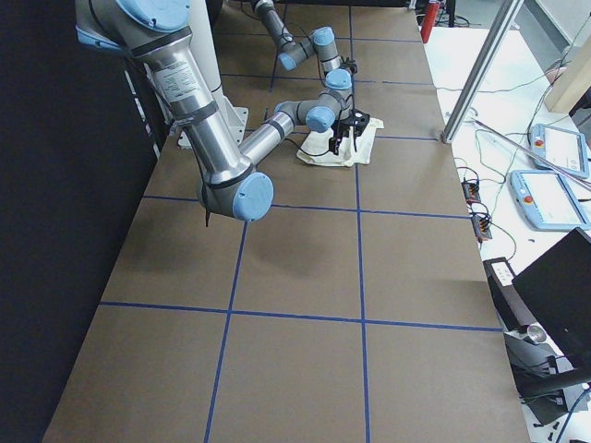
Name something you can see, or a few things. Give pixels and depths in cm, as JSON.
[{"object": "wooden board", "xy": [572, 82], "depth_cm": 158.9}, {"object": "red fire extinguisher", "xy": [431, 14], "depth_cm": 196.4}, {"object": "white power strip box", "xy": [504, 274], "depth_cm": 113.1}, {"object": "silver metal cup", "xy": [536, 332], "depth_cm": 106.6}, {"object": "aluminium frame post", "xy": [477, 69], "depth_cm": 116.4}, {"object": "black monitor", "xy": [557, 286], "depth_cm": 86.4}]
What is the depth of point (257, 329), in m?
0.99
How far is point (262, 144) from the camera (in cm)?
98.2
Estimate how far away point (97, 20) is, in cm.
60.6
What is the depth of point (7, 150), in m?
0.72
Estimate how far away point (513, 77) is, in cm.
189.7
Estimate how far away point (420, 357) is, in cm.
94.7
